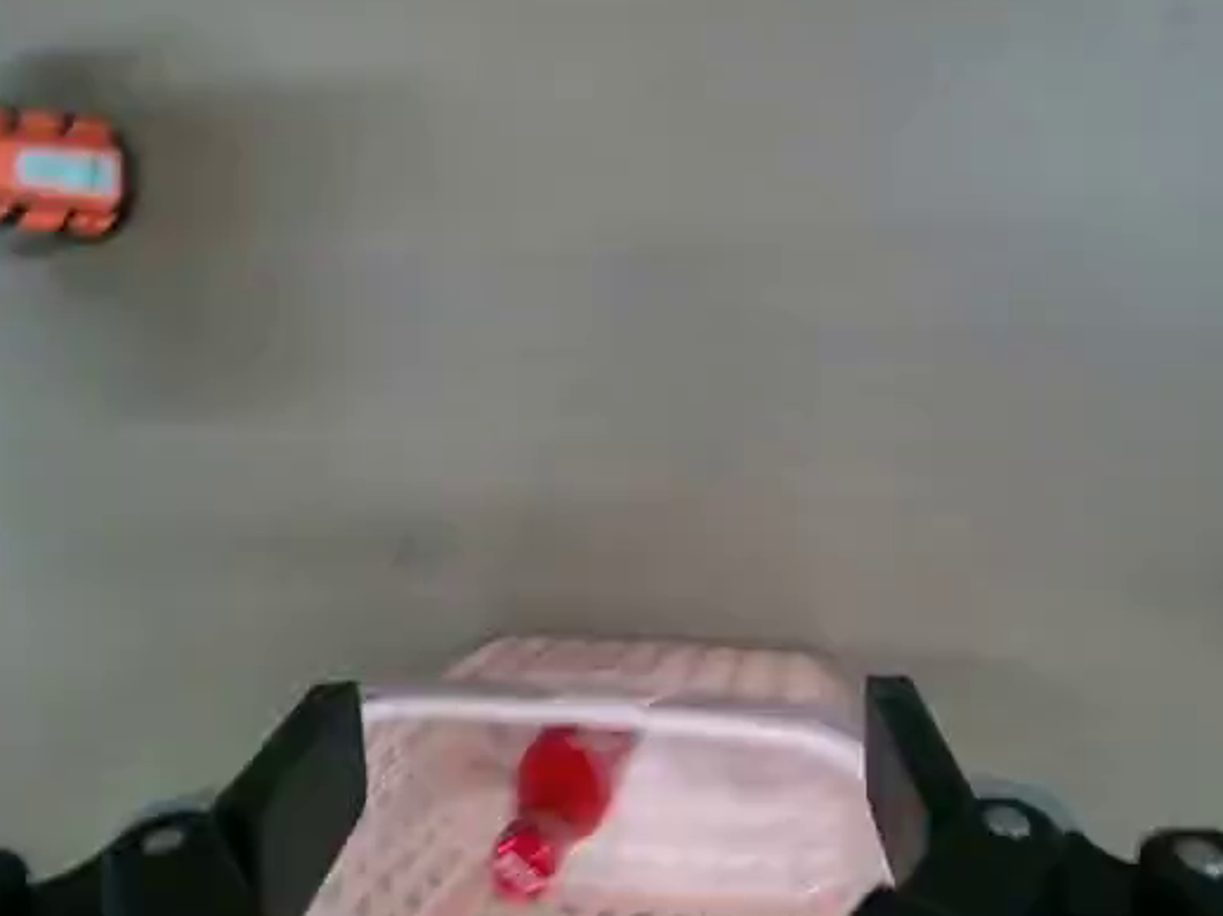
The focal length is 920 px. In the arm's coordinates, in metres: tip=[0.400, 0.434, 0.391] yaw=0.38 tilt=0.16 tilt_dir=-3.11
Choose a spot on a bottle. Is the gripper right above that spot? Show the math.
Bottle: at (570, 763)
Going straight down, the gripper lands at: (758, 419)
Error right in the image ~ -0.095 m
Error up in the image ~ -0.173 m
Image right, in the arm's axes = (cos(yaw), sin(yaw)) = (cos(0.38), sin(0.38)) = (0.929, 0.371)
Image up, in the arm's axes = (-sin(yaw), cos(yaw)) = (-0.371, 0.929)
Move = error right * image right + error up * image up = -0.095 * (0.929, 0.371) + (-0.173) * (-0.371, 0.929) = (-0.024, -0.196) m
New position = tip + move = (0.400, 0.434) + (-0.024, -0.196) = (0.376, 0.238) m
Distance to move = sqrt((-0.024)**2 + (-0.196)**2) = 0.197 m
Lined up (within 0.02 m)? 0.197 >= 0.02, so no
